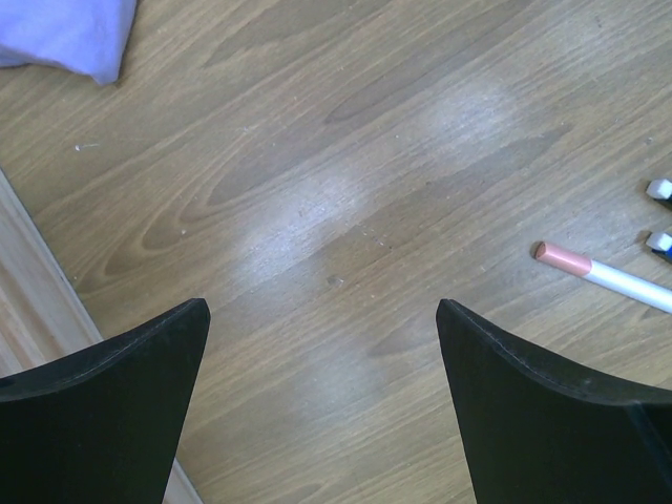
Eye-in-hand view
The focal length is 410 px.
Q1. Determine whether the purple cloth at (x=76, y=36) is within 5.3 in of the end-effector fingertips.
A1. No

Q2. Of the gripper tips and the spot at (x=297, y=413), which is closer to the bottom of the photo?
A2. The spot at (x=297, y=413)

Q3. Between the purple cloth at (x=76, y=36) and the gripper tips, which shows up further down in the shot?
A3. The gripper tips

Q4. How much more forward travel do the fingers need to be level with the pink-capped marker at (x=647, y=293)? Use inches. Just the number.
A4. 2.5

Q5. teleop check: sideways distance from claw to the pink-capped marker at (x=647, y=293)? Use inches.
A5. right by 7.8

